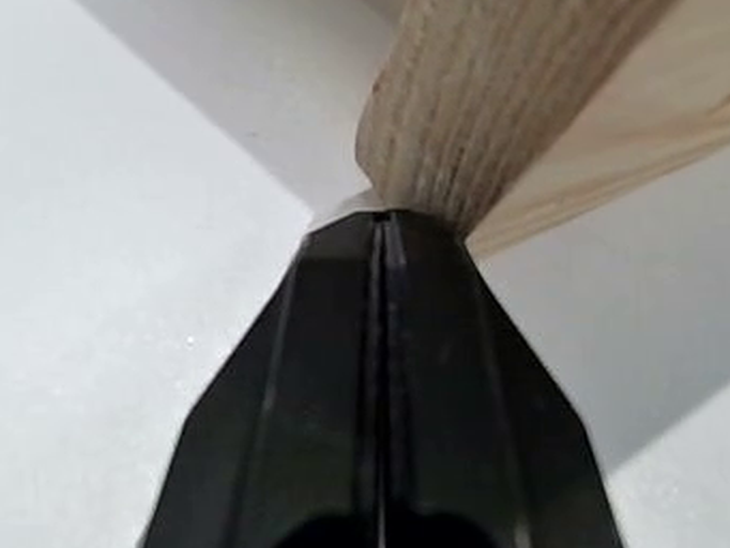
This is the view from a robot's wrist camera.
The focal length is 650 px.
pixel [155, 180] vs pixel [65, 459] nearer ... Pixel [65, 459].
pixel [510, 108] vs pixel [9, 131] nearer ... Pixel [510, 108].
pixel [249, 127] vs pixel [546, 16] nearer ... Pixel [546, 16].
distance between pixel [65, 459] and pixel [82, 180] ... 4.2 cm.
